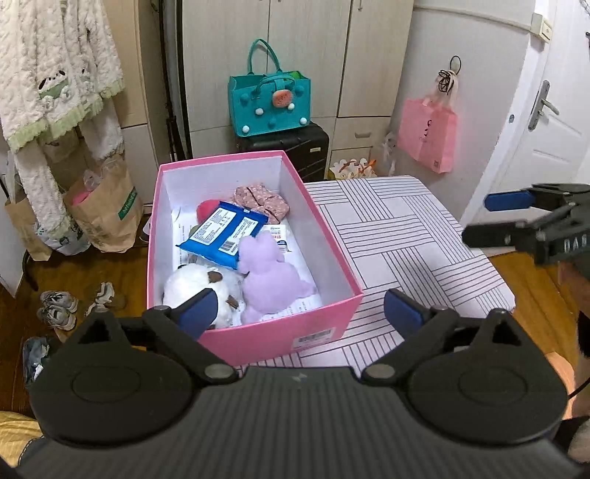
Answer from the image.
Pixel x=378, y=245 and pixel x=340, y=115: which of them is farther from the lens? pixel x=340, y=115
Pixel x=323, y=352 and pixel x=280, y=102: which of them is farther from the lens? pixel x=280, y=102
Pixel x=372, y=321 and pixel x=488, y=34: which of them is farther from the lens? pixel x=488, y=34
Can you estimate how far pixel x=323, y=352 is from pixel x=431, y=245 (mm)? 290
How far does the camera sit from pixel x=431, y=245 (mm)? 465
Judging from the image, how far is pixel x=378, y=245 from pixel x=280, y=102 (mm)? 669
